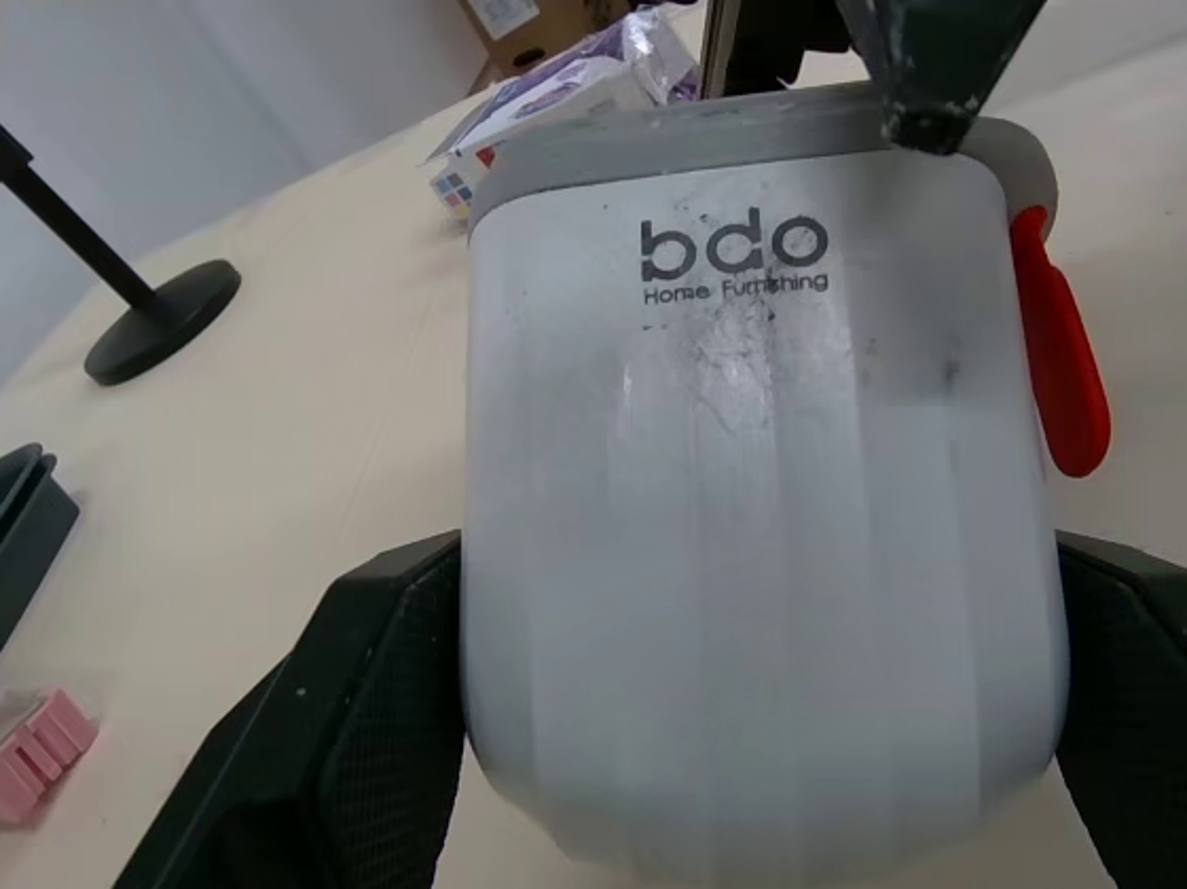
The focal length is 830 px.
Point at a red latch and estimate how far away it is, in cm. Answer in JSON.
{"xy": [1067, 386], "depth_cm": 9.7}
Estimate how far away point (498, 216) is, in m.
0.090
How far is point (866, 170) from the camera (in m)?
0.081
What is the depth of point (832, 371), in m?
0.076
